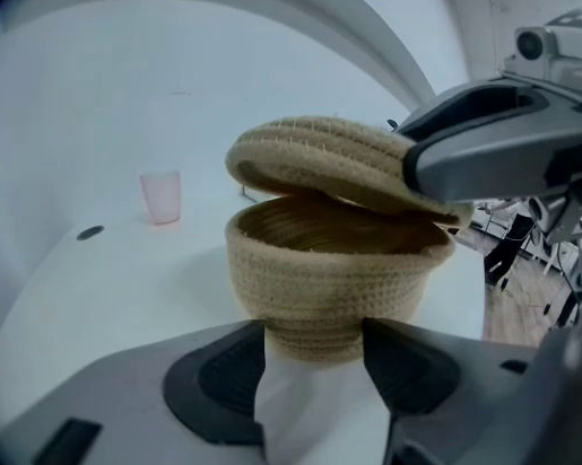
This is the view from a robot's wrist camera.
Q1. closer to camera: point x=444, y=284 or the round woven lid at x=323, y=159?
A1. The round woven lid at x=323, y=159.

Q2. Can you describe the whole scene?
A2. A beige woven basket is on a white table, with its lid held tilted above it by a robotic gripper on the right. A translucent pink cup stands further back on the left, and the dark-tipped fingers of another gripper fill the bottom of the view. Part of a room with a wood-look floor and some dark objects can be seen on the right.

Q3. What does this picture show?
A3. A robotic gripper is holding the lid of a round woven basket above its open base on a white table, while another gripper's fingers are in the foreground.

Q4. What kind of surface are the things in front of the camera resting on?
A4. A smooth white tabletop.

